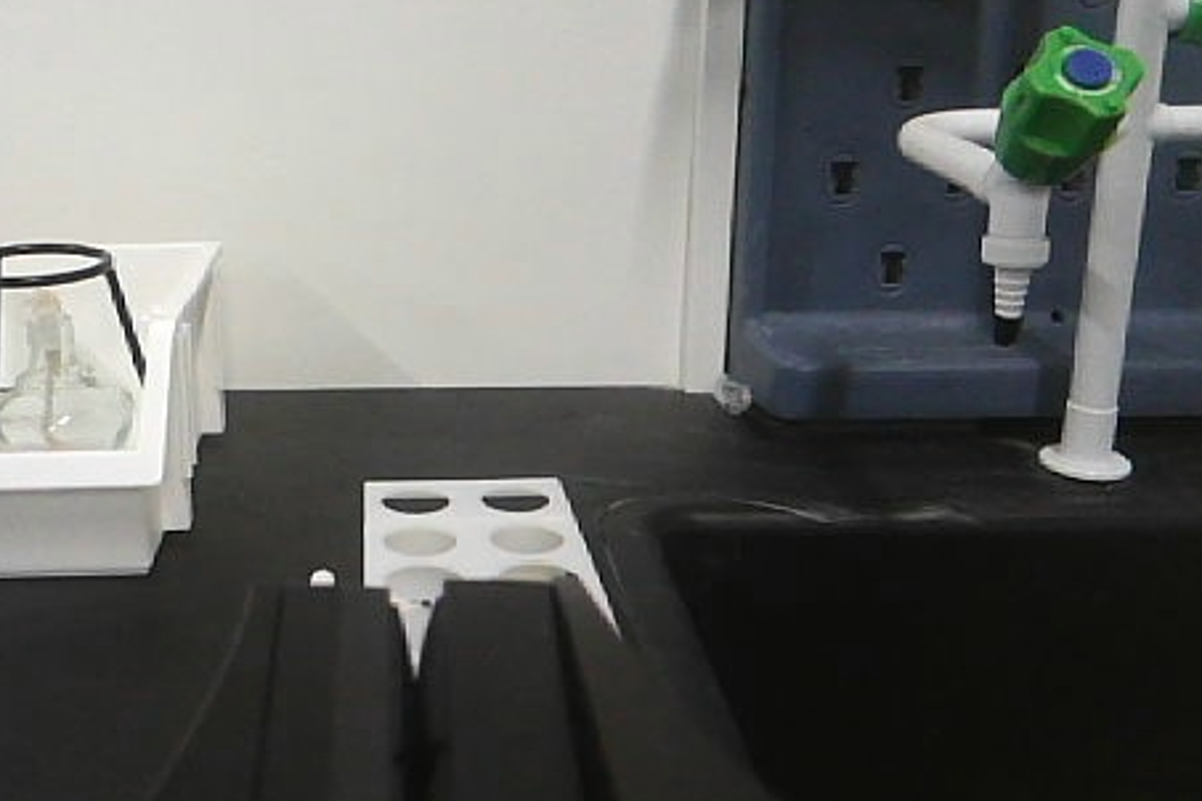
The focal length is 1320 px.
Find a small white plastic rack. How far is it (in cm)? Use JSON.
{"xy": [433, 534], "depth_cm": 41.6}
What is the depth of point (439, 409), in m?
0.82
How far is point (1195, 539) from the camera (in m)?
0.66
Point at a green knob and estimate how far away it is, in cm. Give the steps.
Position in the image: (1065, 104)
Endpoints: (1025, 181), (1095, 41)
Size in pixels = sqrt((1095 - 1025)**2 + (181 - 41)**2) = 157 px
Physical size ~ 5.4 cm
Depth = focal length * physical size / size in pixels = 1320 * 5.4 / 157 = 45.4 cm
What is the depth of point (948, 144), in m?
0.58
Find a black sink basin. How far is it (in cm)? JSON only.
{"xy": [1012, 714], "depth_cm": 67.6}
